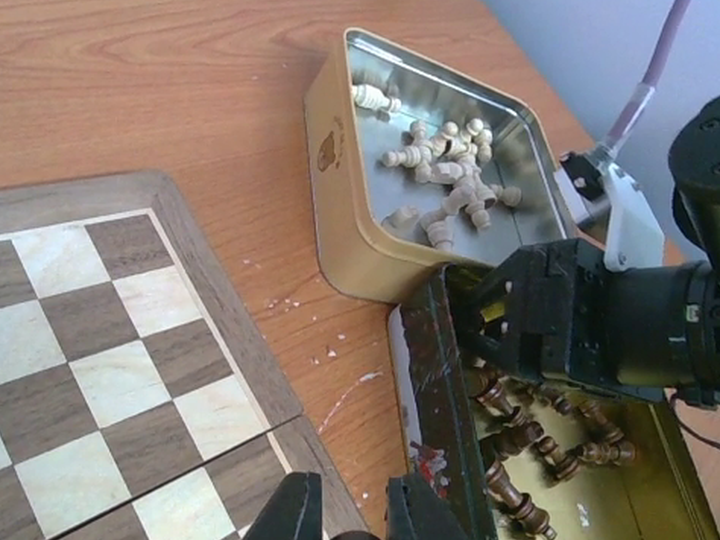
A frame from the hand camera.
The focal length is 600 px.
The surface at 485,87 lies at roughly 18.7 inches from the camera.
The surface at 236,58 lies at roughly 16.6 inches from the camera.
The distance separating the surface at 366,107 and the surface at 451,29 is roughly 9.2 inches.
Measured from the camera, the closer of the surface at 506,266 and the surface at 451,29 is the surface at 506,266.
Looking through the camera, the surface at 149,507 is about 8.4 inches away.
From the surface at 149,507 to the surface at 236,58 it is 12.4 inches.
